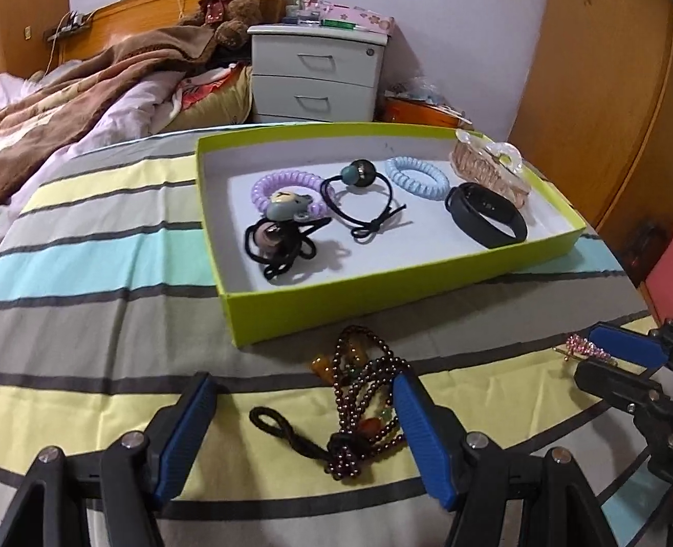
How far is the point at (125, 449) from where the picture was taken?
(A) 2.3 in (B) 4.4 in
(A)
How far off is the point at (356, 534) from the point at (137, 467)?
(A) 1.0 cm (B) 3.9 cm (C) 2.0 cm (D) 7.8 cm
(D)
